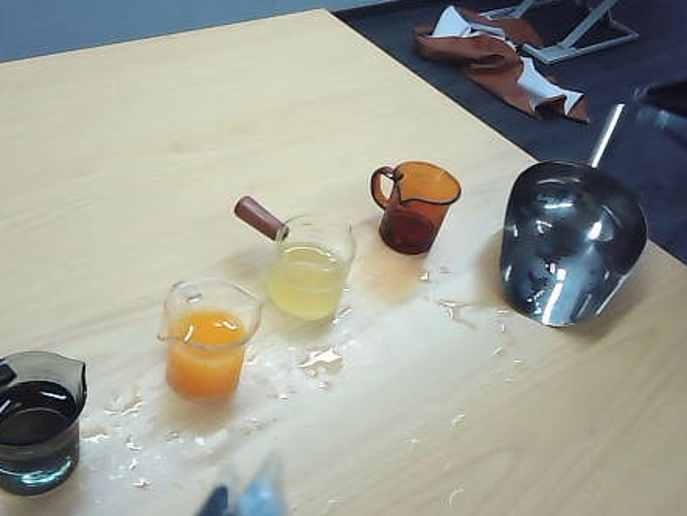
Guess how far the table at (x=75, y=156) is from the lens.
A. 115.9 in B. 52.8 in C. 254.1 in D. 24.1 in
D
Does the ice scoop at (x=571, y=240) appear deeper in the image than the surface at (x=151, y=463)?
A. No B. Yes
B
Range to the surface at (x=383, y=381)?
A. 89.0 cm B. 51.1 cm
B
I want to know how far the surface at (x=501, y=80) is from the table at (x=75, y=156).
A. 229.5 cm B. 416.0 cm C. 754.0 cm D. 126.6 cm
A
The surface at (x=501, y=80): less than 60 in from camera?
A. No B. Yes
A
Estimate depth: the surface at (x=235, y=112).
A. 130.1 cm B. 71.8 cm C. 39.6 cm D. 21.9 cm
B
